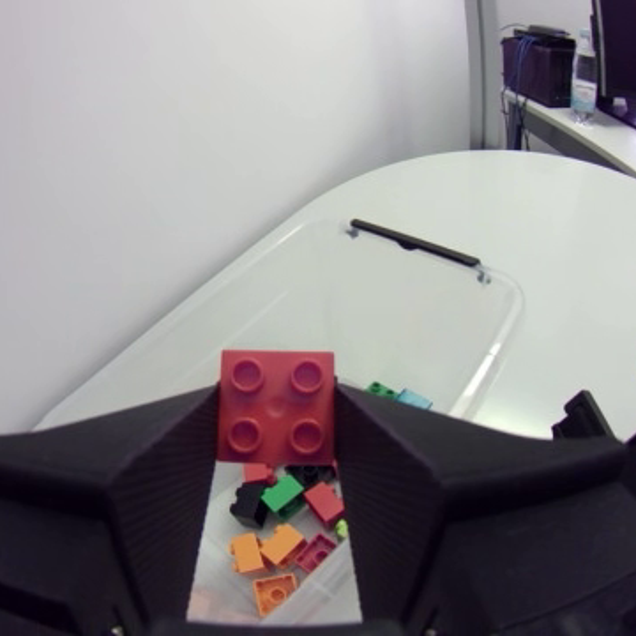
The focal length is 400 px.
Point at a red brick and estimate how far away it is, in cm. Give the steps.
Pixel: (278, 407)
Edges: (276, 350), (276, 465)
Size in pixels = 465 - 350 = 115 px
True size: about 3.0 cm
Distance from the camera = focal length * true size / size in pixels = 400 * 3.0 / 115 = 10.4 cm
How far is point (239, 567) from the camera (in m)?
0.248
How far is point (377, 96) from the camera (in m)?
0.784
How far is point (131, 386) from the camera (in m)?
0.248
